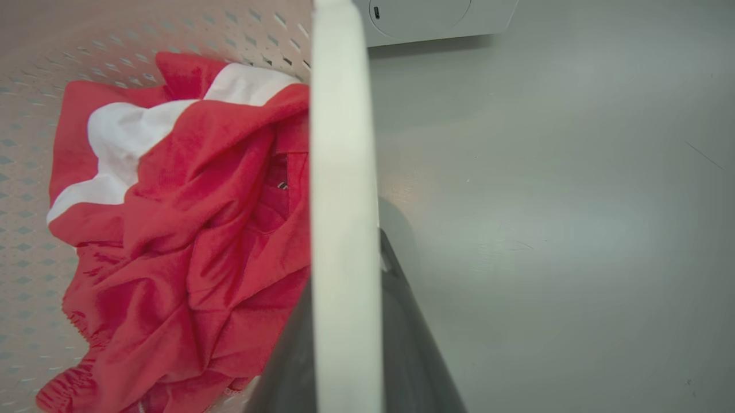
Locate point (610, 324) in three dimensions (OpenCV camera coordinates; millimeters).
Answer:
(148, 60, 170)

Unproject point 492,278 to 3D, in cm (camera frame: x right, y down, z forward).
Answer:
(8.1, 3.3, 18.6)

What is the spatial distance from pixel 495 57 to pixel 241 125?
172 millimetres

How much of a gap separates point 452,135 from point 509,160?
0.041 metres

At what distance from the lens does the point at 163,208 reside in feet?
0.405

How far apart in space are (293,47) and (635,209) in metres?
0.216

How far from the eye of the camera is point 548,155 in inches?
7.13

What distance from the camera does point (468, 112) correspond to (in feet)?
0.635

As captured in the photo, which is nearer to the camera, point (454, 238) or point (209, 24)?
point (209, 24)

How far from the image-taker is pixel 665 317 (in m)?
0.163

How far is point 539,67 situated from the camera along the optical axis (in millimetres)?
184

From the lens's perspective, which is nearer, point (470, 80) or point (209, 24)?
point (209, 24)

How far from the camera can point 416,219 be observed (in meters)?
0.198

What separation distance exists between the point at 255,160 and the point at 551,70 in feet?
0.631

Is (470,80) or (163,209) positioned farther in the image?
(470,80)

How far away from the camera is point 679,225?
0.161 metres

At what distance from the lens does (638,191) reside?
16.7 centimetres

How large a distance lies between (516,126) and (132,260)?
0.231 meters

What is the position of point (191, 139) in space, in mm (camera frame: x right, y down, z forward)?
(-81, -40, 126)

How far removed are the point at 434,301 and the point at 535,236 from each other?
7.8 centimetres

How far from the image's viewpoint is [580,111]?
0.580 ft
